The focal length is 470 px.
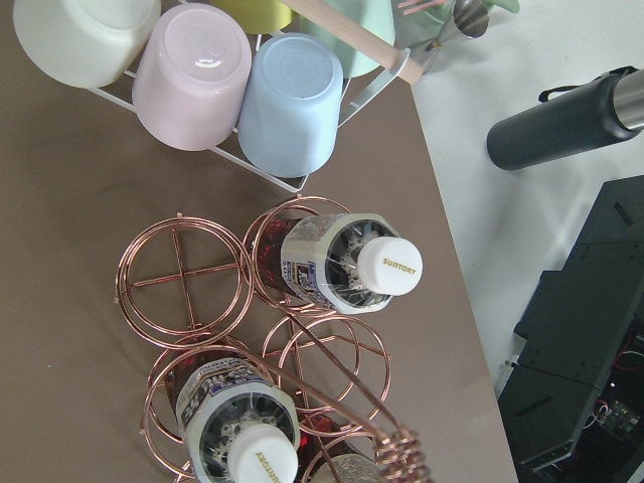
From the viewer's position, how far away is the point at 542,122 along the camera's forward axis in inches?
21.52

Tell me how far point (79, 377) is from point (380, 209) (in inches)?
12.29

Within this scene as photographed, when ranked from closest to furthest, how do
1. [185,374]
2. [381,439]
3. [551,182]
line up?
[381,439] → [185,374] → [551,182]

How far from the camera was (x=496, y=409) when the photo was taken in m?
0.51

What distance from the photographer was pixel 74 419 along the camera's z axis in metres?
0.39

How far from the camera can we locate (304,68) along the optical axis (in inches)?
11.29

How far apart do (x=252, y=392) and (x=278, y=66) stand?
0.633 feet

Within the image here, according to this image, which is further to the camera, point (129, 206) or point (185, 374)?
point (129, 206)

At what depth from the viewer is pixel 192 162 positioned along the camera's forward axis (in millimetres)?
422

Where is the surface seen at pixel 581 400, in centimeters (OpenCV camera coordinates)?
(27.5, 16.7, 49.6)

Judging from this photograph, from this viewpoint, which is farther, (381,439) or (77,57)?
(77,57)

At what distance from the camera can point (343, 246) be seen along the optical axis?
0.28m

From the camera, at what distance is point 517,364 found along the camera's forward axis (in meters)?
0.60

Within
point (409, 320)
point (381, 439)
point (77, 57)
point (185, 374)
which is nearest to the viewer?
point (381, 439)

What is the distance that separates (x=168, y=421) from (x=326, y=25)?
1.118 feet

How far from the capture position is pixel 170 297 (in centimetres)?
41.2

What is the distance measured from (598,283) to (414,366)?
0.27 meters

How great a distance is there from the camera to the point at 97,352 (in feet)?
1.29

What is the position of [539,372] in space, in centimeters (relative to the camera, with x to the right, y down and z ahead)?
(26.3, 15.6, 56.5)

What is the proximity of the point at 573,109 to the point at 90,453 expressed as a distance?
1.894 feet

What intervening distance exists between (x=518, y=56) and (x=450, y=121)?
0.15 meters

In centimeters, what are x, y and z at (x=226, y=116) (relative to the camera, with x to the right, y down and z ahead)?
(-6.4, -8.5, 31.2)
